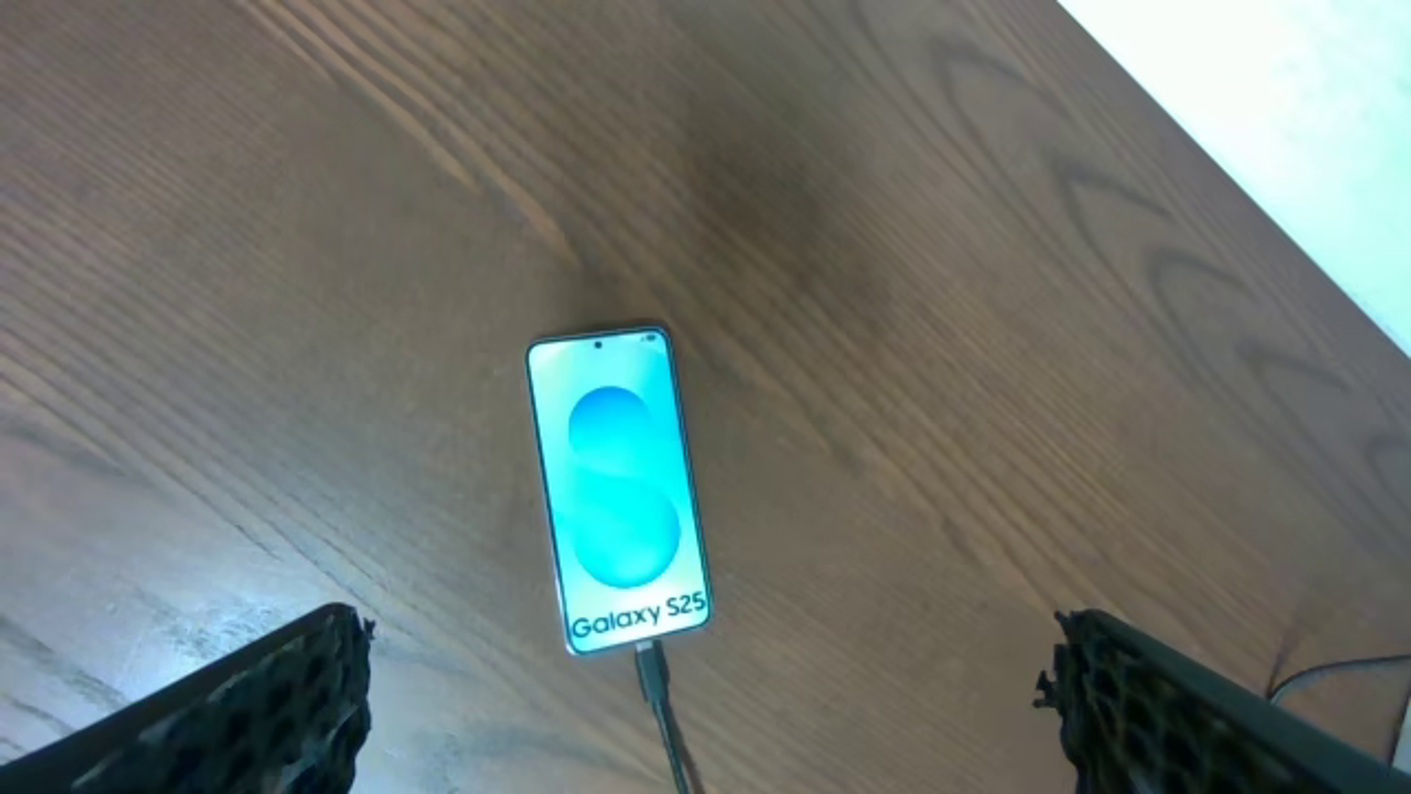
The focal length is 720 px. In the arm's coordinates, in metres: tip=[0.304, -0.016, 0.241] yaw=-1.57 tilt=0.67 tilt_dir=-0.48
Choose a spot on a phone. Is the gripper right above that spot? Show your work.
Phone: at (609, 422)
Where the gripper would land: (517, 536)
Error right in the image ≈ 0.039 m
Error up in the image ≈ 0.054 m
Image right, in the arm's axes = (cos(yaw), sin(yaw)) = (cos(-1.57), sin(-1.57)) = (0.001, -1.000)
Image up, in the arm's axes = (-sin(yaw), cos(yaw)) = (1.000, 0.001)
Move = error right × image right + error up × image up = 0.039 × (0.001, -1.000) + 0.054 × (1.000, 0.001) = (0.054, -0.039) m
New position = tip + move = (0.304, -0.016) + (0.054, -0.039) = (0.358, -0.055) m
Distance to move = √(0.054² + (-0.039)²) = 0.067 m
Lined up (within 0.02 m)? 0.067 ≥ 0.02, so no
